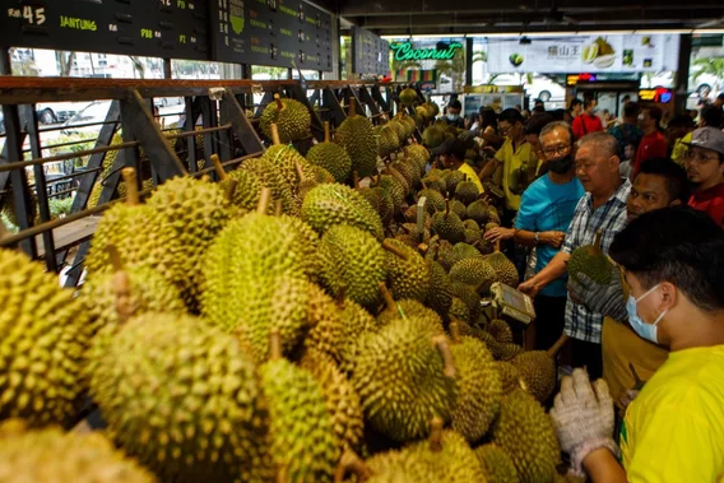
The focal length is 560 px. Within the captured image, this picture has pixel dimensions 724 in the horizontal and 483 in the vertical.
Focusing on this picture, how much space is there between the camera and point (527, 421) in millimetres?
1939

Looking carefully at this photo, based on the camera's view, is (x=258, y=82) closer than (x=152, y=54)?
Yes

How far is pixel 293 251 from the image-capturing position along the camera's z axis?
160 cm

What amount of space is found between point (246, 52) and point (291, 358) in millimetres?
7083

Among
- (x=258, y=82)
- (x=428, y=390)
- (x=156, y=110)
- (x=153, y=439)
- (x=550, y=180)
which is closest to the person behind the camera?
(x=153, y=439)

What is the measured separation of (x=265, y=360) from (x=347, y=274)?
628 millimetres

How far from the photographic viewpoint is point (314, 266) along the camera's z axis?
1754 millimetres

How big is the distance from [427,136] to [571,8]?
9774 millimetres

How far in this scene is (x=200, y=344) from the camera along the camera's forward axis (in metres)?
1.07

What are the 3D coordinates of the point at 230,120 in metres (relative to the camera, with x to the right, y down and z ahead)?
(-0.72, -0.66, 3.04)

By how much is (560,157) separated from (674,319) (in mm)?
2935

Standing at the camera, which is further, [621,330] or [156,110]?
[621,330]

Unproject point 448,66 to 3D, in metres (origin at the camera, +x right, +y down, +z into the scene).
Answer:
(3.82, -7.75, 24.73)

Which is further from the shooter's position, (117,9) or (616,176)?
(117,9)

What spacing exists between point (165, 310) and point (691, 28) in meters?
24.2

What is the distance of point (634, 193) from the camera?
363 centimetres

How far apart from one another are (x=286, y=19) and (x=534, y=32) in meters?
15.8

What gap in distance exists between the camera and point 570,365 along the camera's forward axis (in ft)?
14.3

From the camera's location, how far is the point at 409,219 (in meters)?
4.47

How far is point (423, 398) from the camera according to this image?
1.57 metres

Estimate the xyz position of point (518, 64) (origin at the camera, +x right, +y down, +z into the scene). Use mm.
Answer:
(7039, -7981, 25074)

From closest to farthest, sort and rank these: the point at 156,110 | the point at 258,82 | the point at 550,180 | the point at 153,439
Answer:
the point at 153,439 < the point at 156,110 < the point at 258,82 < the point at 550,180

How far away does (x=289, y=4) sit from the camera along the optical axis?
9.48 m
